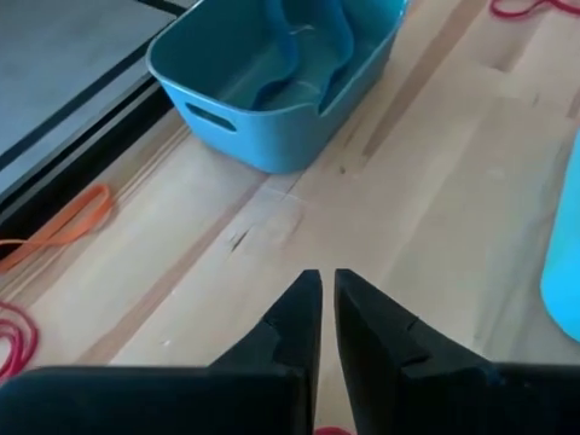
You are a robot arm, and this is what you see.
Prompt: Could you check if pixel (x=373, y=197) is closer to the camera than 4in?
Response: no

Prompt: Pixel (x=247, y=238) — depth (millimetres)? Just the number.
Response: 213

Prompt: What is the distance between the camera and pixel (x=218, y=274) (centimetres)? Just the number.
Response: 20.3

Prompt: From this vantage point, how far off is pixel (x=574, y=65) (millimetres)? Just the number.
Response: 257

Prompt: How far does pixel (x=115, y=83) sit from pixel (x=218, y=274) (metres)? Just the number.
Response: 1.737

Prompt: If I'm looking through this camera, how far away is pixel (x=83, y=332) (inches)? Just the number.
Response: 7.6

